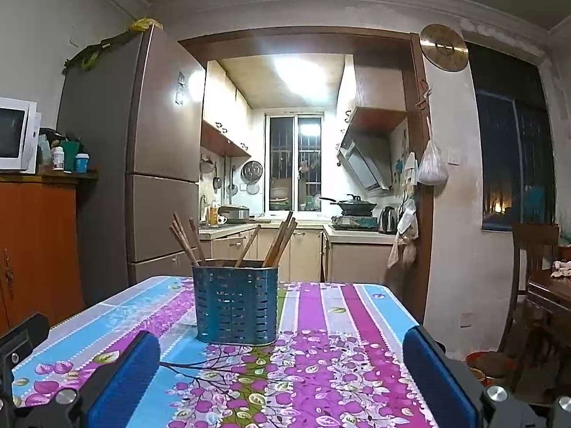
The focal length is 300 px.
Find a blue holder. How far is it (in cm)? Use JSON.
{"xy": [236, 302], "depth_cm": 49.0}
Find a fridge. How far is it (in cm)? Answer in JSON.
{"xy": [134, 109], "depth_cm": 98.5}
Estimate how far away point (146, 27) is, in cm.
93.4
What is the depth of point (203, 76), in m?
1.45
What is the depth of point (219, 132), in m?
2.52
